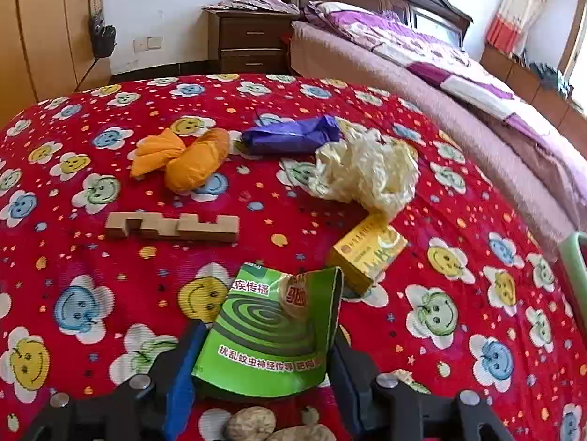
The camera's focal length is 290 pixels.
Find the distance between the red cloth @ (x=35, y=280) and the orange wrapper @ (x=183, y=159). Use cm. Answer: about 11.7 cm
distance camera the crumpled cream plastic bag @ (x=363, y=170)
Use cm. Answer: about 15.4 cm
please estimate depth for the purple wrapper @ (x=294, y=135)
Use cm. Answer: about 19.7 cm
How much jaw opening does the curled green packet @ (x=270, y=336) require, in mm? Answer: about 46 mm
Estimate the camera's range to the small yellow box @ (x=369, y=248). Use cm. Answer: about 14.2 cm
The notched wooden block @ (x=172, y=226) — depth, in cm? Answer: about 15.4 cm
